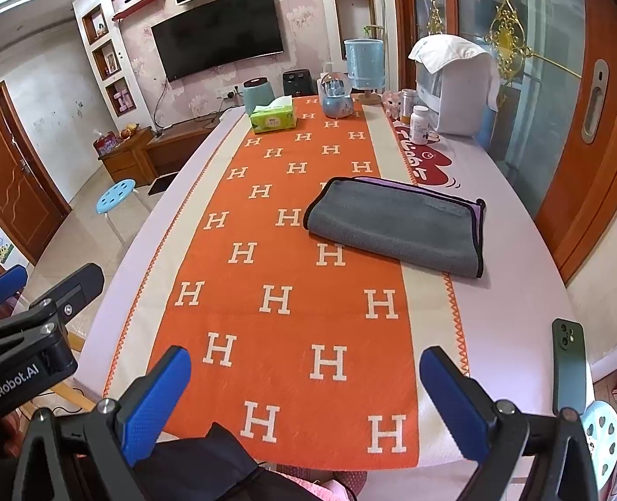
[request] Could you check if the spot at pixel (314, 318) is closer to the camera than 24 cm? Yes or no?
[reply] no
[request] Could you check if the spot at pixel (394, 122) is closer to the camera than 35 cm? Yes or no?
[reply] no
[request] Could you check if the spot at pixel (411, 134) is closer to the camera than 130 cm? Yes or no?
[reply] yes
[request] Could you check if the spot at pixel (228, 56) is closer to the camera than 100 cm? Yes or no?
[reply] no
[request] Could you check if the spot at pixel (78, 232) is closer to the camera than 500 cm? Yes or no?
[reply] yes
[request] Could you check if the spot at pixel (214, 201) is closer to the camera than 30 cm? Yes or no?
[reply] no
